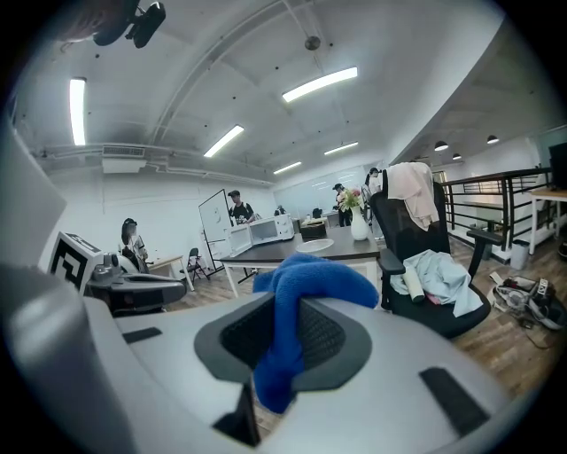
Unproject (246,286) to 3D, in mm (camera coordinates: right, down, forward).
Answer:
(-667, 1038, 2143)

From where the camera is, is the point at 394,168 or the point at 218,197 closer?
the point at 394,168

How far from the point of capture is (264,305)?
8.4 centimetres

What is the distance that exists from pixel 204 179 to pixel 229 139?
2176 millimetres

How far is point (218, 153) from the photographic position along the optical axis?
4044 millimetres

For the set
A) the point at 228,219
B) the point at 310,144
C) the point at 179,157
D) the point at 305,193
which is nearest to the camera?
the point at 228,219

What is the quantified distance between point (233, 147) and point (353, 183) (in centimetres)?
500.3

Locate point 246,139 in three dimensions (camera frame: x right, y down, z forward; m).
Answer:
(-1.294, -2.909, 3.920)

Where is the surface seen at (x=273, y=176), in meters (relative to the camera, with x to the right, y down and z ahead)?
(-0.641, -2.679, 6.797)

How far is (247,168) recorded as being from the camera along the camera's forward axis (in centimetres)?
531.1

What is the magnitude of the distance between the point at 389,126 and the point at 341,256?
17.631 ft

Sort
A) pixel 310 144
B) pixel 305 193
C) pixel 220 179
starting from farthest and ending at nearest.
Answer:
pixel 305 193
pixel 310 144
pixel 220 179

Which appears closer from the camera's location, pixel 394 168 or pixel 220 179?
pixel 394 168

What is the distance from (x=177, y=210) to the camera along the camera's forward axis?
312.8 centimetres

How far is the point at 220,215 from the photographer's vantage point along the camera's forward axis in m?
2.361

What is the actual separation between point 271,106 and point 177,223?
400.8 centimetres

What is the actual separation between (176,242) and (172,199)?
1222 mm

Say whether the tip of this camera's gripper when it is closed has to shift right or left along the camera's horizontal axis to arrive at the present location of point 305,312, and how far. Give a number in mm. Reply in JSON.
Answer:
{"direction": "right", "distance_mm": 21}

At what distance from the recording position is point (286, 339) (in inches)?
3.58

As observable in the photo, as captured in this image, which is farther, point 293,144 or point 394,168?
point 293,144

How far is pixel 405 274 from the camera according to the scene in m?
0.588

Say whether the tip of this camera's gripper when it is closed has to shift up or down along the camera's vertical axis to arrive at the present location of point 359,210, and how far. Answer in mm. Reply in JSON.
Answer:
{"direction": "up", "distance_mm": 149}

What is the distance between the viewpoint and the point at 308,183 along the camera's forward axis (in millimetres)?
6181

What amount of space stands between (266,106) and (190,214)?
11.905ft

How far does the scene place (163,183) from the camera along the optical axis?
2.845m

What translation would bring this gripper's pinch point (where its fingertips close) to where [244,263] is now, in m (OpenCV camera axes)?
(-0.299, 0.228, 0.861)

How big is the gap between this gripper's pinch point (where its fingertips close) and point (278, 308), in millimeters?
16
